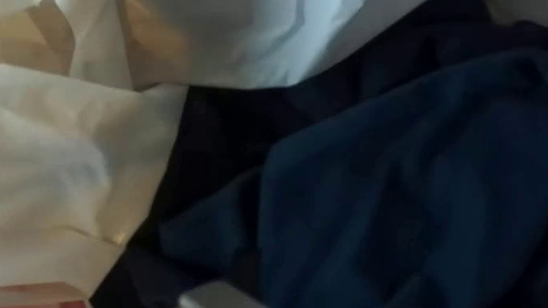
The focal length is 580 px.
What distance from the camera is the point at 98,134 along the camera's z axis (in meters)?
0.19

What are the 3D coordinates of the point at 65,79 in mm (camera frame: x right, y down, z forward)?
(-65, -23, 190)

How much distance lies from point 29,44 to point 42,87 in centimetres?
2.2

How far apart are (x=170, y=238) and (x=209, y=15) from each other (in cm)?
7.9

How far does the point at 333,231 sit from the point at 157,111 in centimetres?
7.6

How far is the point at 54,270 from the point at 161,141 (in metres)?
0.06

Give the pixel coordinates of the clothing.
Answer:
(426, 185)

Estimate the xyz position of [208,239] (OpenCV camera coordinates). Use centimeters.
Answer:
(-2.3, 3.0, 20.2)

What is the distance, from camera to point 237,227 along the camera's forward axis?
0.20m

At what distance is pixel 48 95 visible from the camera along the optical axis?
188 mm

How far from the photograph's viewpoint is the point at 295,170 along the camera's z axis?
178 millimetres

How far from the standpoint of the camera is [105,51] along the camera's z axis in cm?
20.2

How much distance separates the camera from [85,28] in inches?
7.78

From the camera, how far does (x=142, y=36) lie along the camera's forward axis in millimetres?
213

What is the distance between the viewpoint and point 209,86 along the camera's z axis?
0.21 metres
